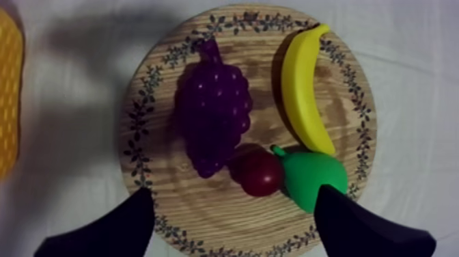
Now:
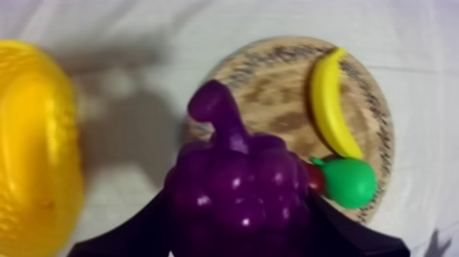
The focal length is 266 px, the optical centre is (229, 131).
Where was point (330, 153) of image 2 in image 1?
[297, 144]
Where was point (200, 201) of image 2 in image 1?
moved
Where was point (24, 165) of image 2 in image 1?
out of view
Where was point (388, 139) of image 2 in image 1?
[369, 139]
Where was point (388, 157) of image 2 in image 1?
[366, 158]
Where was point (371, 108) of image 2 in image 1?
[354, 100]
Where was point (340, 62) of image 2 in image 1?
[323, 42]
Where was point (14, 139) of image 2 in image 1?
out of view
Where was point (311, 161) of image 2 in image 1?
[271, 150]
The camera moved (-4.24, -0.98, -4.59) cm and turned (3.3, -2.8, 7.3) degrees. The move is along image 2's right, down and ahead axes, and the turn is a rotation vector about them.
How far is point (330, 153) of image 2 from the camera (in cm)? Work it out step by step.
In image 1: (297, 144)
Lens distortion: too large to triangulate
Depth: about 35.6 cm
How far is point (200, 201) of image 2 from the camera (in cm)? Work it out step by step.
In image 1: it moved, so can't triangulate
Depth: about 9.3 cm
